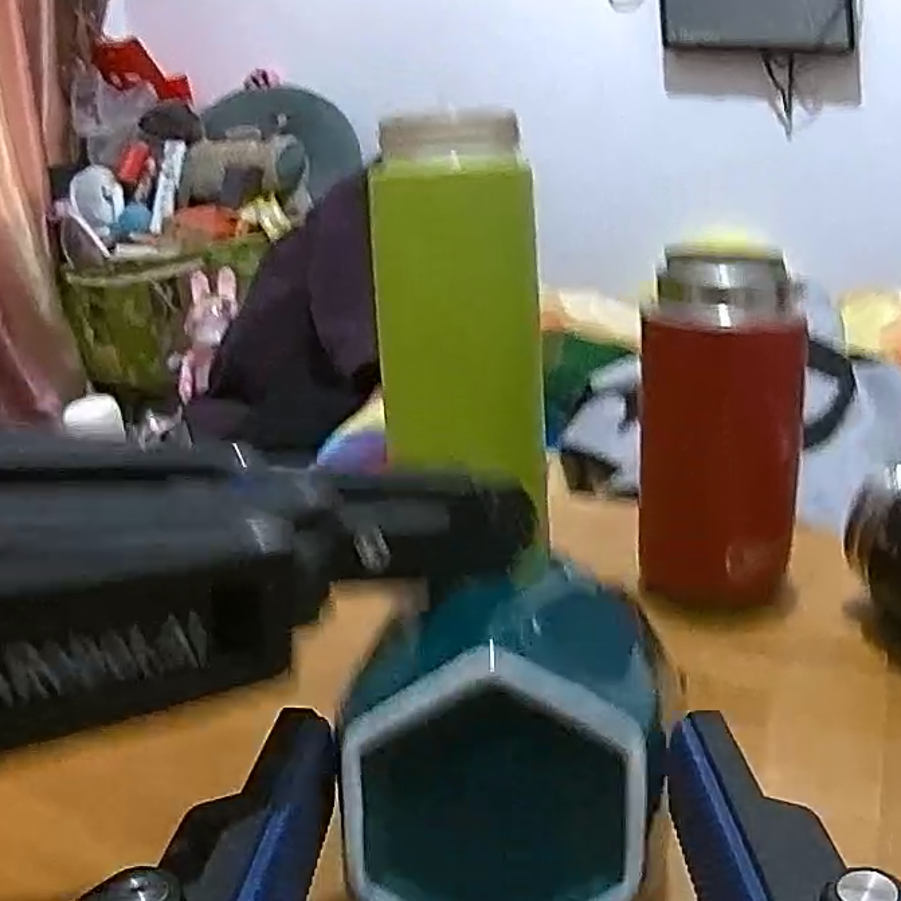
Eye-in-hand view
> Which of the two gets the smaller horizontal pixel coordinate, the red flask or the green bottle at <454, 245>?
the green bottle
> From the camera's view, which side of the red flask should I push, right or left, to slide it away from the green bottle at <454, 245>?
left
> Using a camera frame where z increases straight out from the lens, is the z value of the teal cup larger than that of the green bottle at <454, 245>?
no
